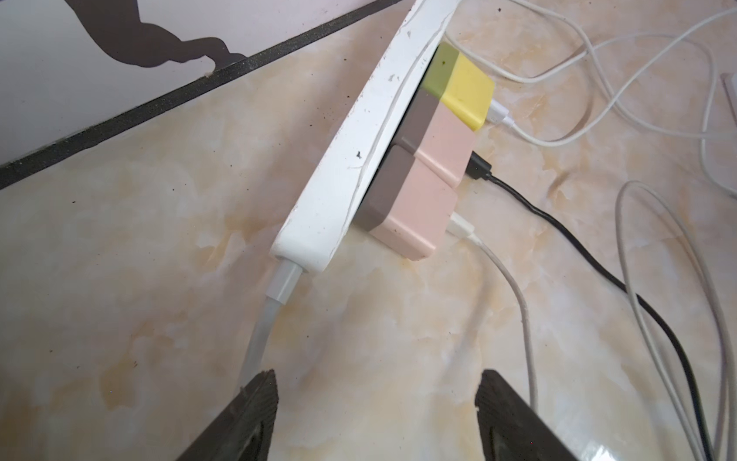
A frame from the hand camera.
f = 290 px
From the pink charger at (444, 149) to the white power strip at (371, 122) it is 1.8 in.
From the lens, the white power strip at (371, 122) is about 5.7 in away.
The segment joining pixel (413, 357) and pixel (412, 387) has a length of 0.5 in.
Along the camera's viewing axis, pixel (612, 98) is 8.8 in out.
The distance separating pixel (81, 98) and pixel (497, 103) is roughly 10.5 in.
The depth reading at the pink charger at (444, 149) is 6.4 in.
